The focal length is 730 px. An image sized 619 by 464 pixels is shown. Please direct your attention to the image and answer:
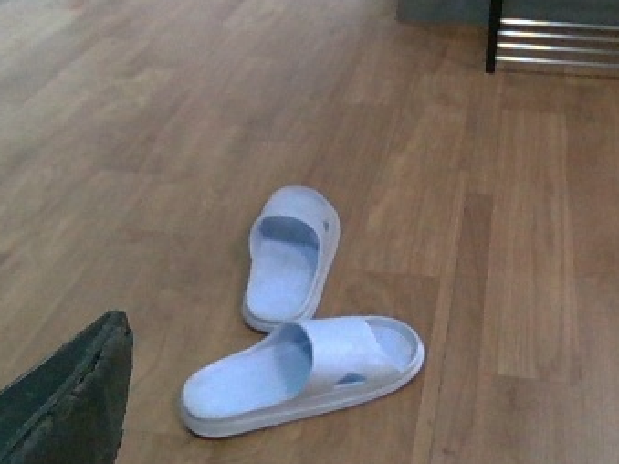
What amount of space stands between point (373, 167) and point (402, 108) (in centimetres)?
18.9

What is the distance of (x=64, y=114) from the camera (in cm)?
125.2

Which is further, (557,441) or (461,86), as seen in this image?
(461,86)

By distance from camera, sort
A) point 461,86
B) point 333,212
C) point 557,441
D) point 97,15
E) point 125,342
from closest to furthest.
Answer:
point 125,342 < point 557,441 < point 333,212 < point 461,86 < point 97,15

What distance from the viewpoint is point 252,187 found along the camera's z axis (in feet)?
3.42

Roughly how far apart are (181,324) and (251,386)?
0.15 metres

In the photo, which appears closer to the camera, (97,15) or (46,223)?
(46,223)

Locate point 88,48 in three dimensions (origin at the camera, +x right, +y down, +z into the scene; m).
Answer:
(-0.442, -0.371, 1.480)

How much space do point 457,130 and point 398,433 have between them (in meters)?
0.57

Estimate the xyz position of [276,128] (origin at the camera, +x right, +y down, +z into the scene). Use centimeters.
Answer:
(-5.1, -16.7, 116.9)

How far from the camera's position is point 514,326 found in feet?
2.60

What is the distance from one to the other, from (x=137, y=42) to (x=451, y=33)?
63.6 centimetres

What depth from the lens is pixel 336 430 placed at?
0.71 m

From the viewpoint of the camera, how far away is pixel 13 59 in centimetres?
145.5

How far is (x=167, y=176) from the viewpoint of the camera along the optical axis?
42.49 inches

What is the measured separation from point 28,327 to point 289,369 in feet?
1.03

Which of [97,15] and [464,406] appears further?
[97,15]

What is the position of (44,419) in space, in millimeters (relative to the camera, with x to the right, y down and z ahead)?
(-28, 20, 81)

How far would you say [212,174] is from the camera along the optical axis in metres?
1.08

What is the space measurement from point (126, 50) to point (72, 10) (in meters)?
0.30

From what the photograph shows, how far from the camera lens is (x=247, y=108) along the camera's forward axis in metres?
1.23

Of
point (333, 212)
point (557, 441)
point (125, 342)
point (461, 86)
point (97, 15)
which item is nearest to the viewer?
point (125, 342)

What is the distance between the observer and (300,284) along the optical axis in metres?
0.85
